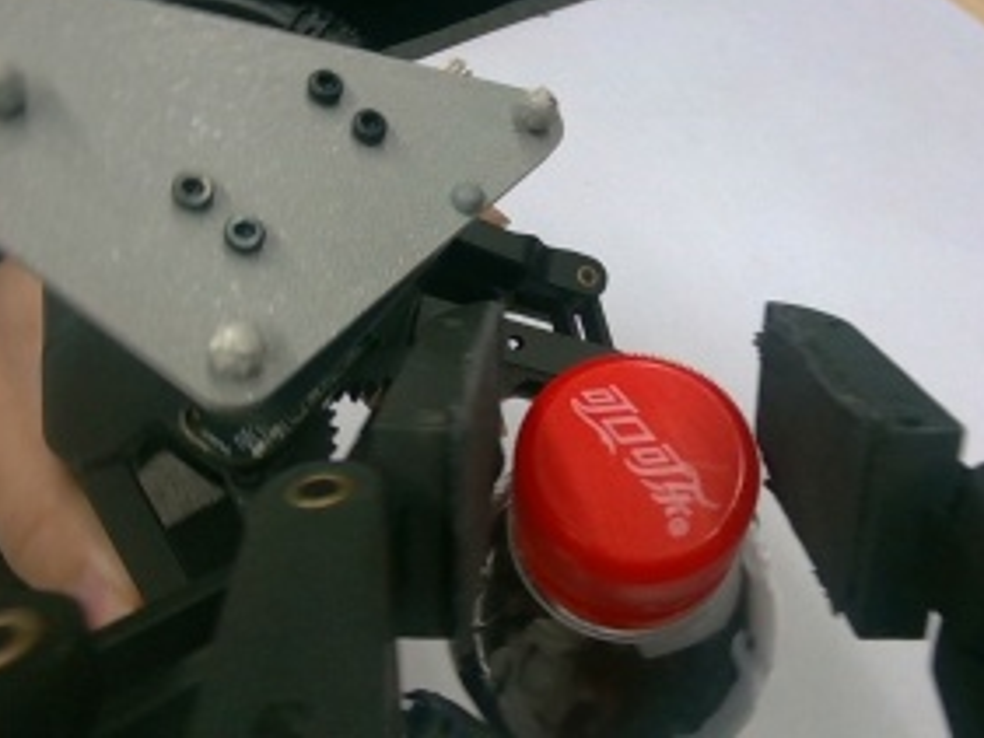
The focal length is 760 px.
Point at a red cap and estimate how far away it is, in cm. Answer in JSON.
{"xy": [632, 484], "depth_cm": 8.5}
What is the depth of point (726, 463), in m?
0.087
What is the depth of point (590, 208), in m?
0.411
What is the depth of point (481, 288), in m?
0.193
